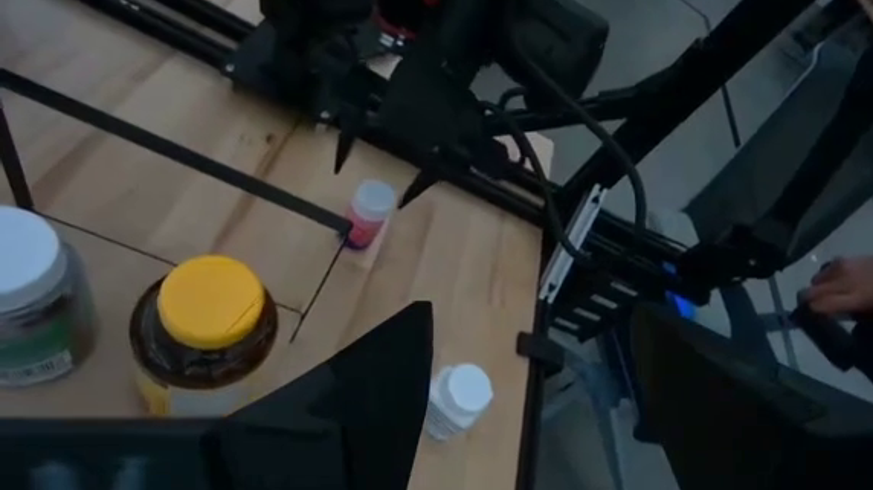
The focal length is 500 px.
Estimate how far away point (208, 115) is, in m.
0.507
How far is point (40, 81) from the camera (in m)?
0.439
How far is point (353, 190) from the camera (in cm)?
54.7
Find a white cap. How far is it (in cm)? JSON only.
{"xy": [32, 254], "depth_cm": 23.4}
